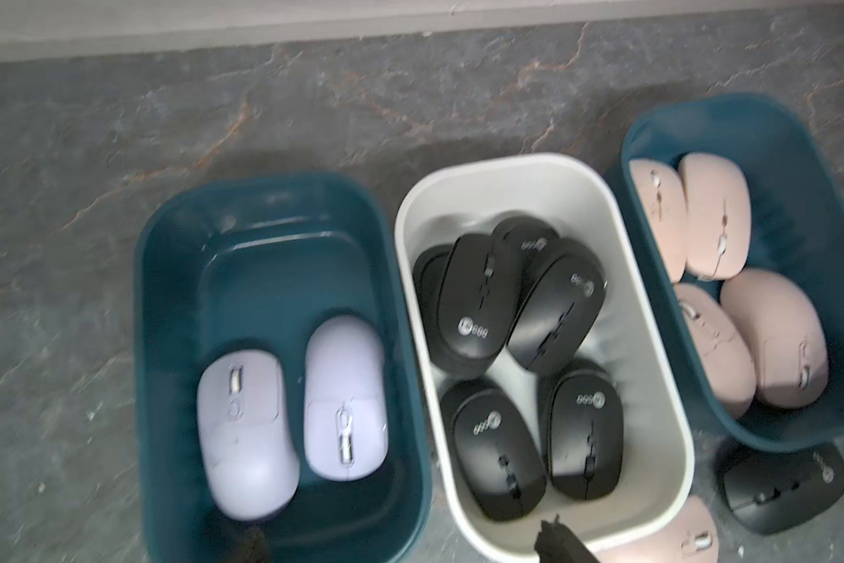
[request] Which side should I shove the binned black mice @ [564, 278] from, left or right, so it slides out of the frame across the closer side edge?
[reply] left
[request] If a horizontal line swept up the image from its bottom edge, which would it touch first, the matte black mouse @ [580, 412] or the binned black mice?
[reply] the matte black mouse
[request] To move the matte black mouse to the centre of the picture, should it be slid left or right?
[reply] left
[request] Which side of the frame should the arm head for if it wants to touch the matte black mouse: right or left?
[reply] right
[request] Once the picture is rotated 180 degrees, which would have the larger top-origin y pixel value, the matte black mouse or the binned black mice?
[reply] the binned black mice
[request] Which direction in the camera image, left or right, would you advise sending the gripper so it ends up nearer the binned black mice?
[reply] right
